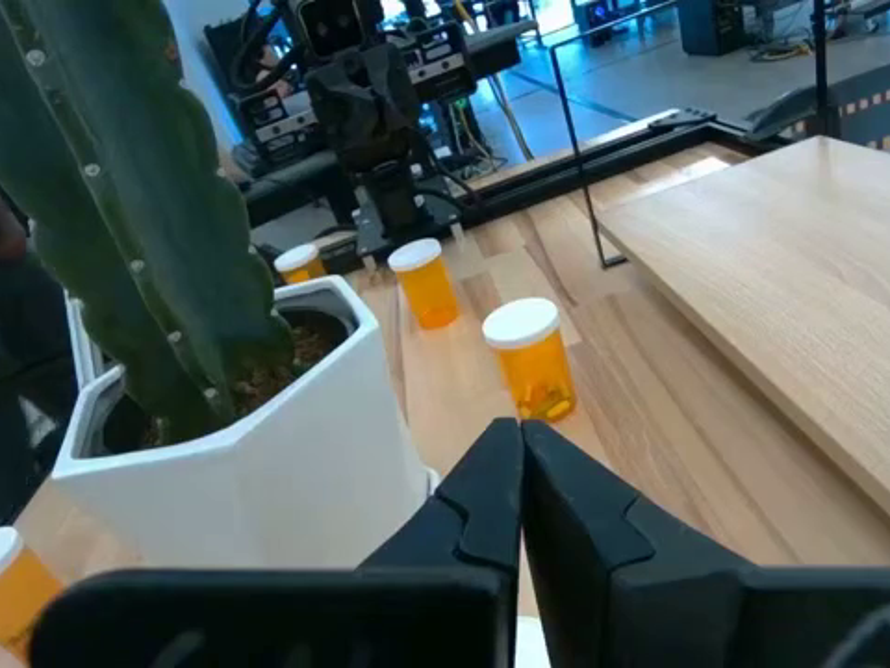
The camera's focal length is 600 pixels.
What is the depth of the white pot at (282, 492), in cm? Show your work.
True size ~ 11.5 cm
Edges: (109, 526), (391, 391)
Apparent size = sqrt((391 - 109)**2 + (526 - 391)**2) = 313 px
Distance from the camera = focal length * true size / apparent size = 600 * 11.5 / 313 = 22.0 cm
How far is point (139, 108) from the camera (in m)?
0.185
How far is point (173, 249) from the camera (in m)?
0.205
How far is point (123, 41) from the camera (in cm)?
17.7
